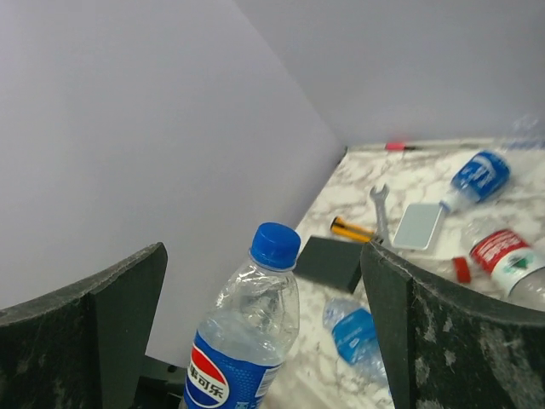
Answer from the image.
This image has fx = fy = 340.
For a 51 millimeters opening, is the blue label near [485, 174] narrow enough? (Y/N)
N
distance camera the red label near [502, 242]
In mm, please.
464 millimeters
